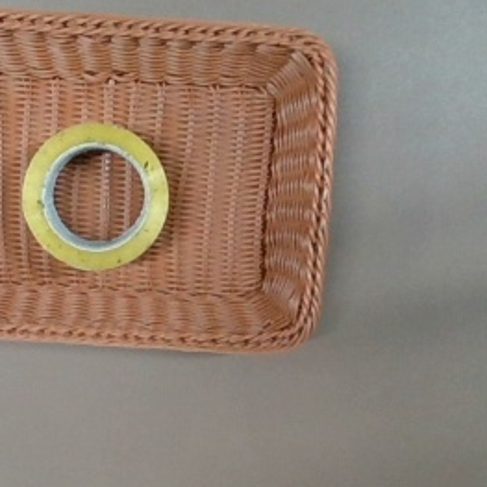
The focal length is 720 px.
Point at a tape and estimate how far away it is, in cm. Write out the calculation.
Position in the image: (95, 199)
Endpoints: (95, 123), (95, 269)
Size in pixels = 269 − 123 = 146 px
True size ≈ 11.2 cm
Distance = focal length × true size / size in pixels = 720 × 11.2 / 146 = 55.2 cm
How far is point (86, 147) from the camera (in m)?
0.55
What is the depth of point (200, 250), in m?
0.61
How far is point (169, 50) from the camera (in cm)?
54.8
